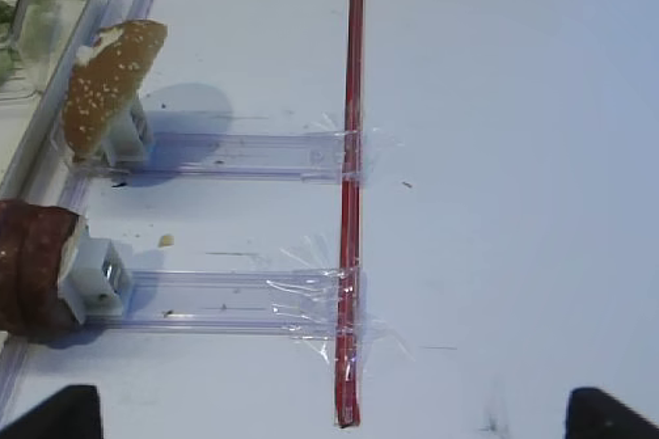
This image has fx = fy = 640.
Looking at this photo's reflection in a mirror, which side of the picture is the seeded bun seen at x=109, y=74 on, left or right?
right
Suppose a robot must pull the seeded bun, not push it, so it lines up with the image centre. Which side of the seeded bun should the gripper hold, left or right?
right
